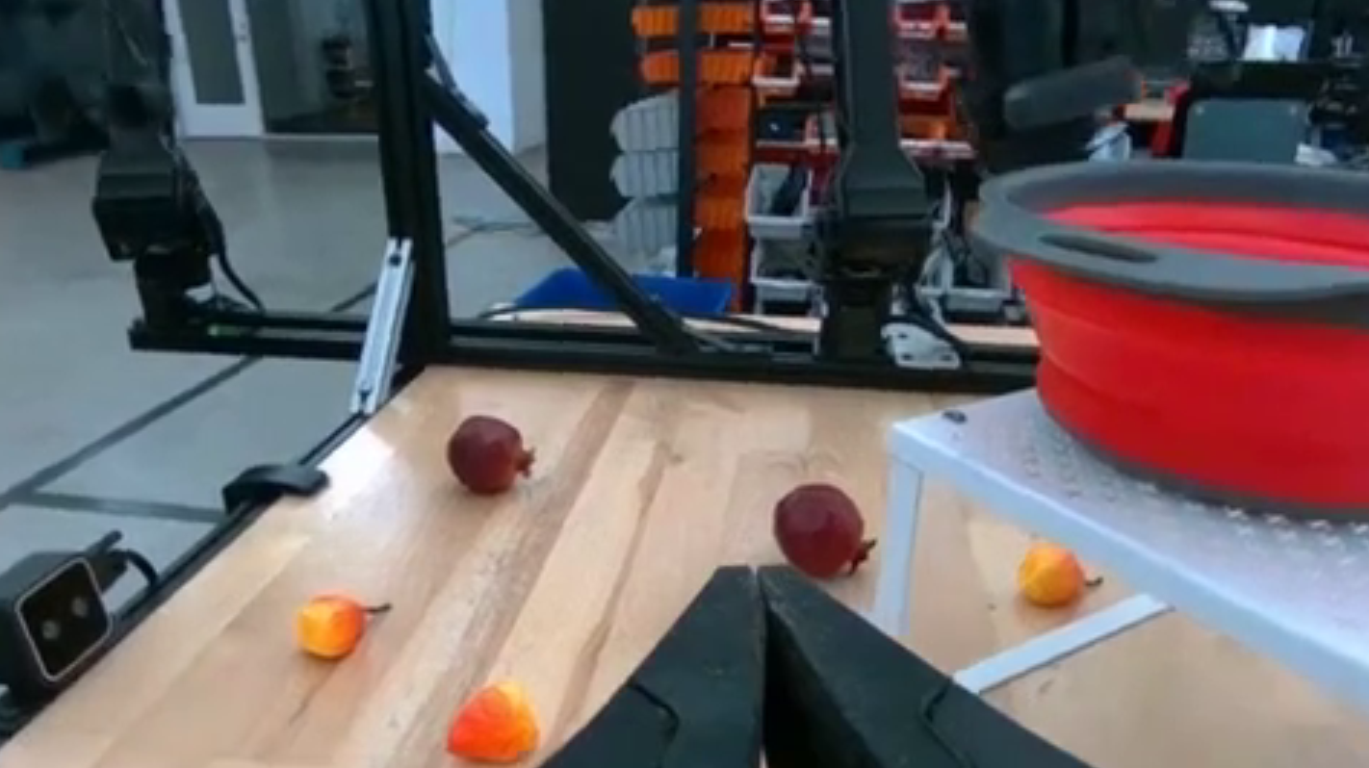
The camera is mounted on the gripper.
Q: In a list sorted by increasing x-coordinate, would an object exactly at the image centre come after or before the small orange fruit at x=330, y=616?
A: after
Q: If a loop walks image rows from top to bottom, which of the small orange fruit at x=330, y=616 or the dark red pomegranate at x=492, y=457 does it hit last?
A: the small orange fruit
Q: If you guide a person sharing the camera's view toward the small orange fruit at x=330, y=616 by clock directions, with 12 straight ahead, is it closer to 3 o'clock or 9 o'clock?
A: 9 o'clock
